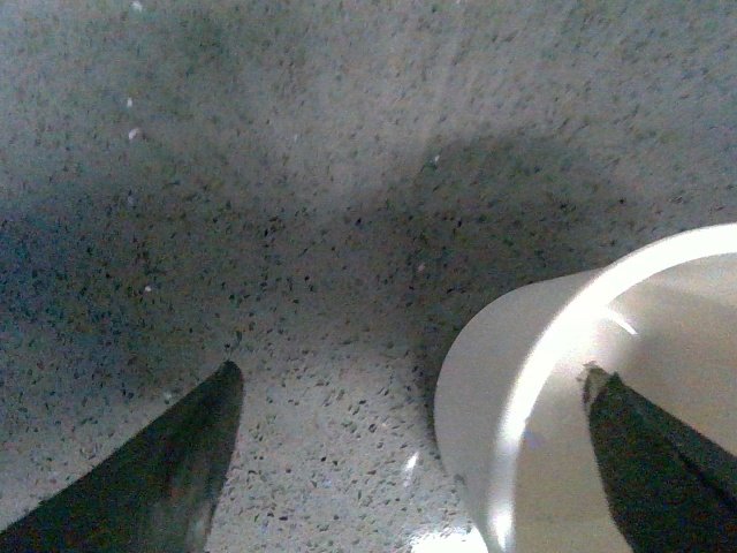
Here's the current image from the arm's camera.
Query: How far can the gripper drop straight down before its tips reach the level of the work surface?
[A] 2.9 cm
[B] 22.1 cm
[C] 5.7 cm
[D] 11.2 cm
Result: C
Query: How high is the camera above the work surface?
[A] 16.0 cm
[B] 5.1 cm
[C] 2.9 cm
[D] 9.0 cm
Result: A
